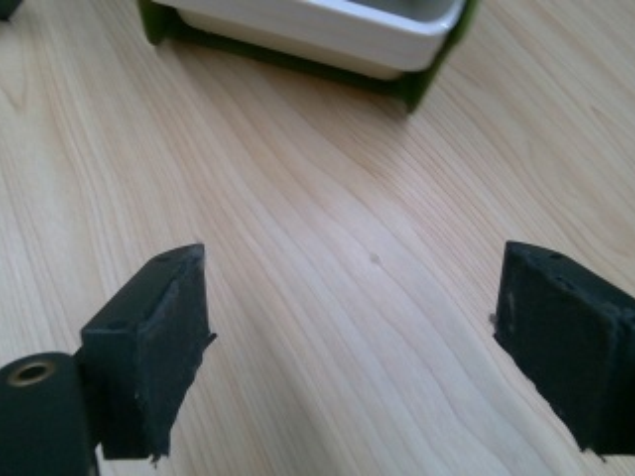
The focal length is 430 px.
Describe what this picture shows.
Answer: Two dark gripper fingers reach over a light wood-grain surface, with part of a white container in a green frame at the top edge.
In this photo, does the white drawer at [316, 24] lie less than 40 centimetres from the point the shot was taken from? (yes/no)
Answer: Yes.
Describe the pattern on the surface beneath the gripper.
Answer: It has a wood grain of fine, flowing lines.
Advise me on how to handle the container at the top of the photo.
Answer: Hold it steady and level so that anything inside doesn't spill.
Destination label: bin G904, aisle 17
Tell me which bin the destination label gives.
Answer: The label gives bin G904.
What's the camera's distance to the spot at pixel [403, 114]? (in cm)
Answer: Approximately 23.5 centimetres.
